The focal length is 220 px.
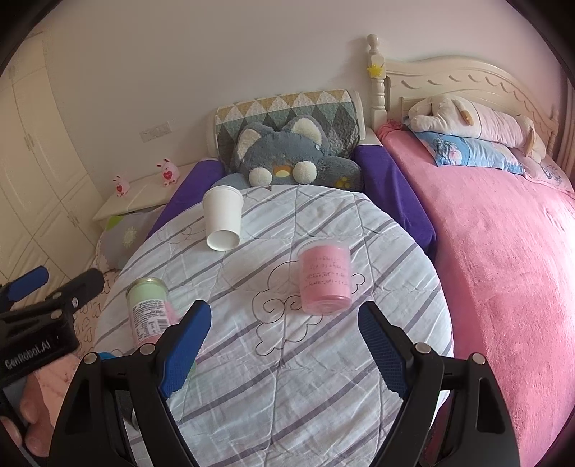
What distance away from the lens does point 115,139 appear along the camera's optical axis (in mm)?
1130

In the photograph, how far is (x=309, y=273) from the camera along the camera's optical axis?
9.19 inches

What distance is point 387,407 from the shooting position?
159 millimetres

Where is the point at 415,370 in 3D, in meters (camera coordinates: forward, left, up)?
(0.061, -0.048, -0.045)

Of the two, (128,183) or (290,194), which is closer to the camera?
(290,194)

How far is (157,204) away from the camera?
41.68 inches

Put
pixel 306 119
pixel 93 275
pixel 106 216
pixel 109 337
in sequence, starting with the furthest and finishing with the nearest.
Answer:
pixel 106 216 > pixel 306 119 > pixel 109 337 > pixel 93 275

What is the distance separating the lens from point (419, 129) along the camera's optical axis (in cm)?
74.4

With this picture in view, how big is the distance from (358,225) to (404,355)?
0.287 meters

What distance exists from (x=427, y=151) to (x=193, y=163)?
1305mm

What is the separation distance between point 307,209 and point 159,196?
1048 millimetres

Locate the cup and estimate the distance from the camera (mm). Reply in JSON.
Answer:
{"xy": [222, 223], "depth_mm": 323}

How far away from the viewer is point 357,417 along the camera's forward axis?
160 mm

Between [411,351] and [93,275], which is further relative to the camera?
[93,275]

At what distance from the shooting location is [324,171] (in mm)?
811

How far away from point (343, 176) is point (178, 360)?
0.806 metres

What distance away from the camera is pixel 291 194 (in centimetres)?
42.0

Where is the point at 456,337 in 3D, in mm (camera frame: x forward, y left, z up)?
(375, -414, -217)
